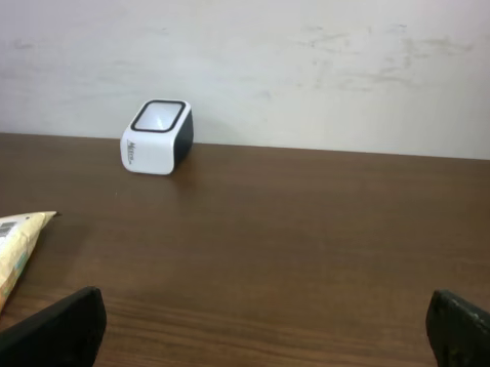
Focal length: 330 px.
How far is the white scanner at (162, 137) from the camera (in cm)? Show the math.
True size: about 12.0 cm
Opposite edges: (121, 137), (193, 137)
Apparent size = 193 - 121 = 72 px
Depth = focal length * true size / apparent size = 330 * 12.0 / 72 = 55.0 cm
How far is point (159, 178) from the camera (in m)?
0.52
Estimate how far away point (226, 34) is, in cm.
55.3
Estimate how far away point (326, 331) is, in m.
0.28
